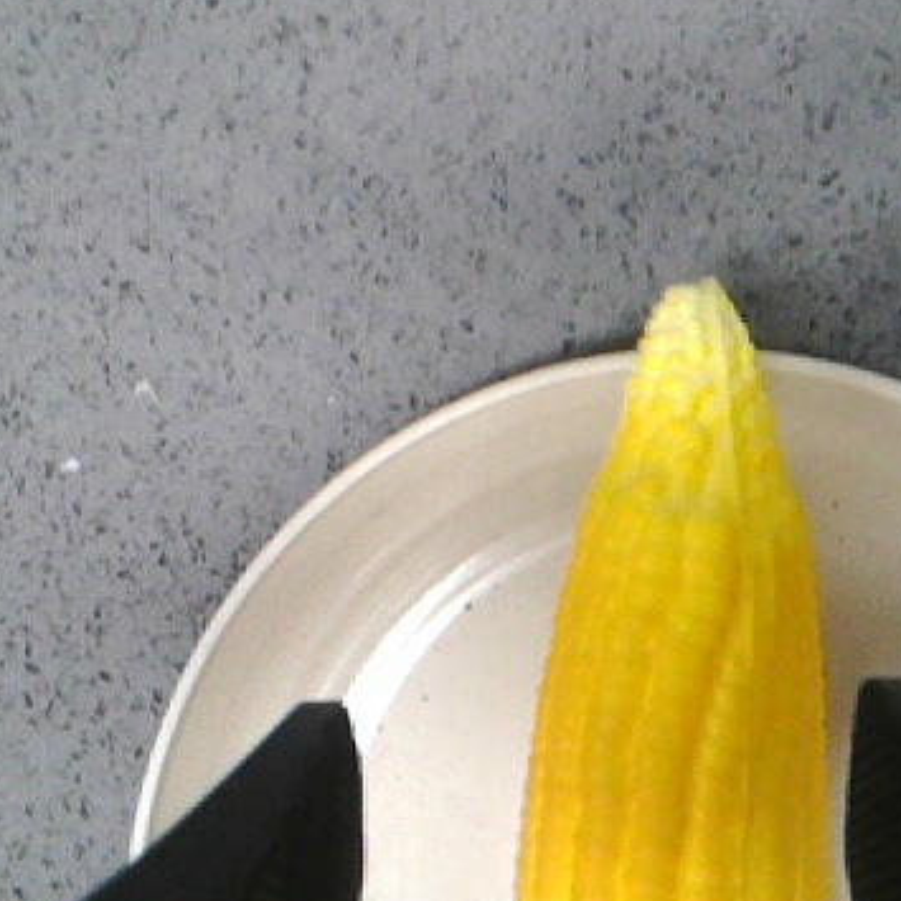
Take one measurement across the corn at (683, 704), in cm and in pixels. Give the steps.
Real size ≈ 4.2 cm
Edge pixels: (542, 698), (823, 711)
Size in the image = sqrt((823 - 542)^2 + (711 - 698)^2) = 281 px
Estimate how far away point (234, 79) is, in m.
0.261
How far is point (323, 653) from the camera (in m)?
0.229
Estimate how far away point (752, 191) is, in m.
0.236
